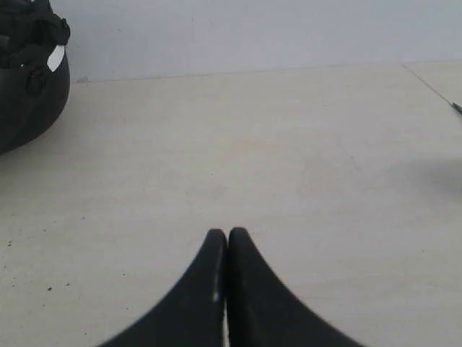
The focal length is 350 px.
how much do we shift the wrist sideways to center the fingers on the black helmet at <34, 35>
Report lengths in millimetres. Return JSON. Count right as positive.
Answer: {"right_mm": -220}
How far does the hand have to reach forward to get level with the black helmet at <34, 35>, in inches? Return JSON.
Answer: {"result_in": 13.3}
